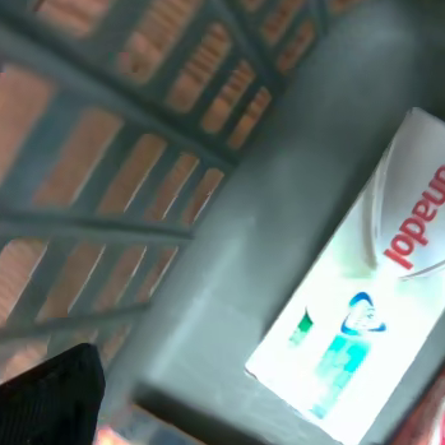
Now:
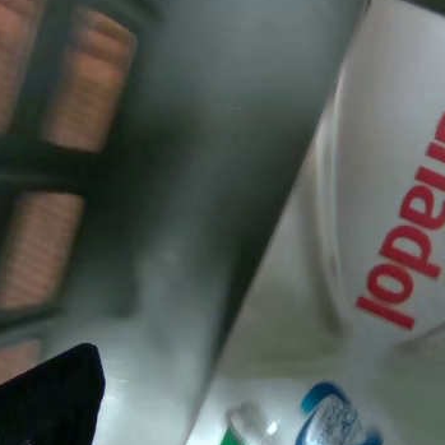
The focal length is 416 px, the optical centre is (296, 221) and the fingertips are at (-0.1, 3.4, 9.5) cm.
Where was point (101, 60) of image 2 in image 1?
[249, 117]
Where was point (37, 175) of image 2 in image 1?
[200, 145]
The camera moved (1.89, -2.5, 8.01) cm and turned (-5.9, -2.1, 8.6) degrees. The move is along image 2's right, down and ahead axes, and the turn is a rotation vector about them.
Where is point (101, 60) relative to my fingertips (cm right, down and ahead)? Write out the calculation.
Same point in image 1: (249, 117)
Lens distortion: small
With the camera's turn undone = (249, 117) rotated by (5.9, 2.1, -8.6) degrees = (244, 78)
Disparity in x = 244 - 101 = 143 px
Pixels from centre = 244 - 296 = -52 px
Depth = (focal length * move right - pixels from centre * move ahead) / disparity = (416 * 1.89 - (-52) * 8.01) / 143 = (786.24 - (-416.52)) / 143 = 1202.76 / 143 = 8.4 cm
Right of the camera = (x - centre x) * depth / focal length = (101 - 296) * 8.4 / 416 = -3.9 cm
Down from the camera = (y - centre y) * depth / focal length = (60 - 221) * 8.4 / 416 = -3.3 cm
From the fingertips = (right, down, depth) - fingertips = (-3.9, -3.3, 8.4) - (-0.1, 3.4, 9.5) = (-3.8, -6.7, -1.1) cm
Between the fingers? no
